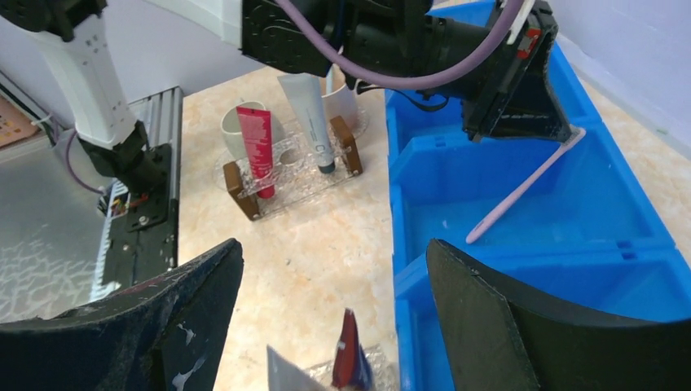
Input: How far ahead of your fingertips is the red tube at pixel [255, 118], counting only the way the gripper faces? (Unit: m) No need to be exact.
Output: 0.28m
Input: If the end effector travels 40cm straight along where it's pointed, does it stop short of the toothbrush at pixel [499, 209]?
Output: no
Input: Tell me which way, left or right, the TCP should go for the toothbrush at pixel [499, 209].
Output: right
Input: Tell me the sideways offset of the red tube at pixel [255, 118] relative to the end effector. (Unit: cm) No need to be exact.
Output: left: 11cm
